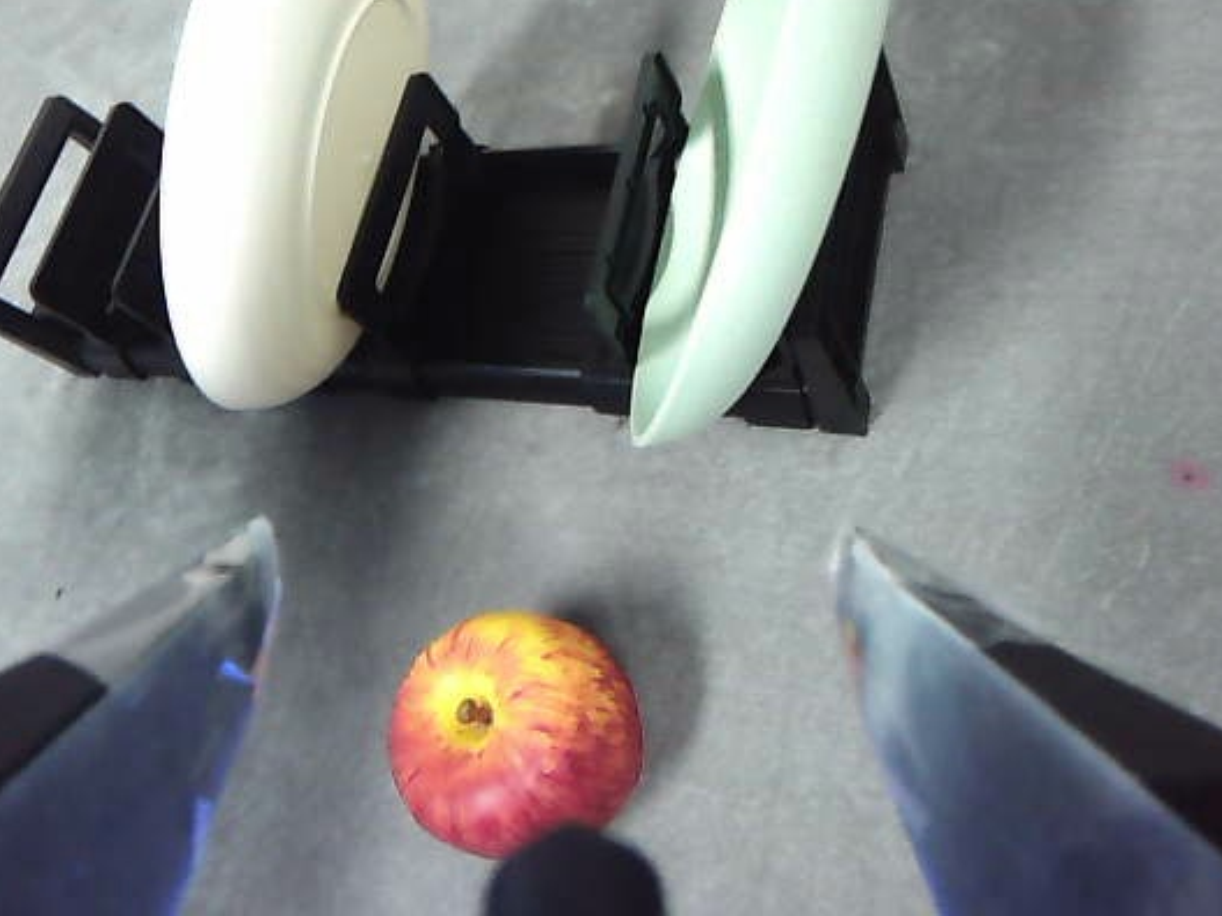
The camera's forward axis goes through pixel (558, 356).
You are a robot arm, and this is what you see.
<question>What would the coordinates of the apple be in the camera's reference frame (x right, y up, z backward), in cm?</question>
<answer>(-1.1, -10.4, -29.2)</answer>
